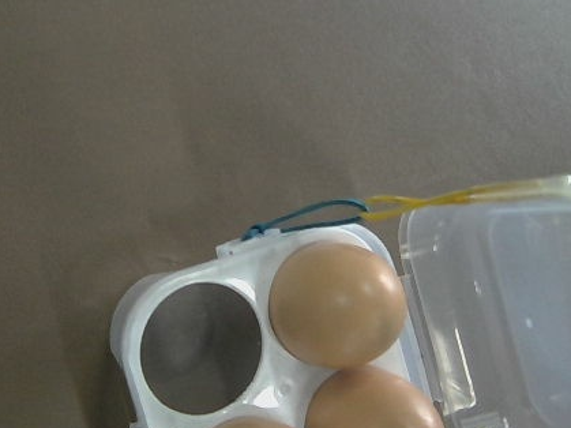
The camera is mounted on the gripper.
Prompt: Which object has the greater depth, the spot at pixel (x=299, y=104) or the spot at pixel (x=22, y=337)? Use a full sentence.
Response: Measured from the camera, the farther of the spot at pixel (x=299, y=104) and the spot at pixel (x=22, y=337) is the spot at pixel (x=299, y=104).

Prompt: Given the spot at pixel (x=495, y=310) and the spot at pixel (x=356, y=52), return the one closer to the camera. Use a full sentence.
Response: Between the spot at pixel (x=495, y=310) and the spot at pixel (x=356, y=52), the one closer to the camera is the spot at pixel (x=495, y=310).

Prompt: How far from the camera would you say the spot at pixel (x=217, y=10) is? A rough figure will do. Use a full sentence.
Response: The spot at pixel (x=217, y=10) lies at roughly 0.25 m from the camera.

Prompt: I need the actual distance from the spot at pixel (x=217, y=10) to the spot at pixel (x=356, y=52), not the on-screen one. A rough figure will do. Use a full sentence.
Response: The straight-line distance between the spot at pixel (x=217, y=10) and the spot at pixel (x=356, y=52) is 0.07 m.

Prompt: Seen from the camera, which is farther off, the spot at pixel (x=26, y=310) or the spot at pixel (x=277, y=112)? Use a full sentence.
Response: Of the pair the spot at pixel (x=26, y=310) and the spot at pixel (x=277, y=112), the one farther out is the spot at pixel (x=277, y=112).

